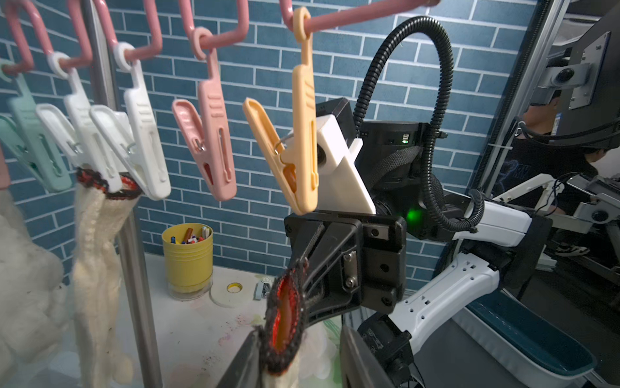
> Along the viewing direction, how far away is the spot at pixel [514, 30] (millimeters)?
About 527 millimetres.
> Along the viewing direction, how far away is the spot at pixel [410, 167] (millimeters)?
About 227 millimetres.
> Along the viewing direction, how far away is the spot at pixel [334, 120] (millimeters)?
About 139 millimetres.
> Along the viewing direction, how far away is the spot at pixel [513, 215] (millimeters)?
About 355 millimetres.
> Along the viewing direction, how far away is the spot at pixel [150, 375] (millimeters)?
About 264 millimetres.
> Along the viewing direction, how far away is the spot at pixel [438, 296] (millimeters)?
About 374 millimetres.
